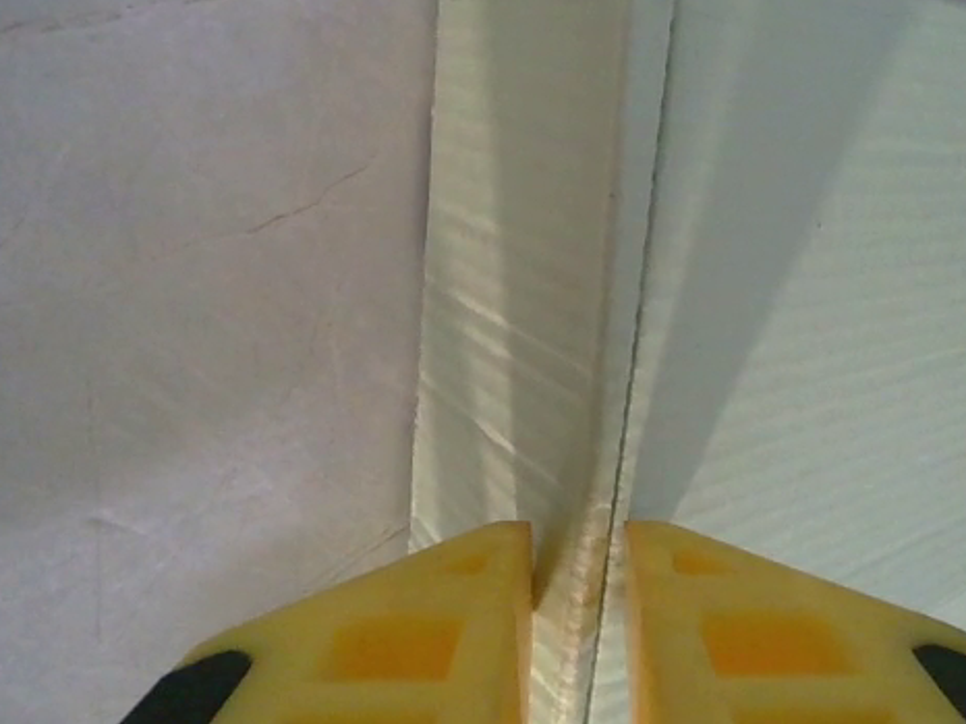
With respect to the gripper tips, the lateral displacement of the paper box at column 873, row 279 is 0.040 metres to the right.
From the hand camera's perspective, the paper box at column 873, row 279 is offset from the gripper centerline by 0.022 metres up.
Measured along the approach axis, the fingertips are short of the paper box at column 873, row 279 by 0.029 metres.
